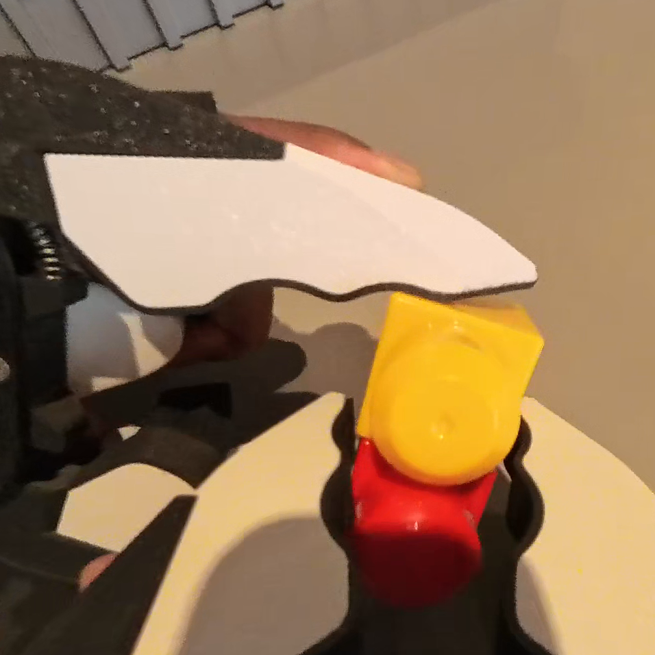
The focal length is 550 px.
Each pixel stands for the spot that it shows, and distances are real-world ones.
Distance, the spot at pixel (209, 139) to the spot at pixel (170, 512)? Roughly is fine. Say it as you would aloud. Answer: six centimetres
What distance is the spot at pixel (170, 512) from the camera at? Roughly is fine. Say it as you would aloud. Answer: nine centimetres
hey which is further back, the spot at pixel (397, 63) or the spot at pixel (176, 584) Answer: the spot at pixel (397, 63)
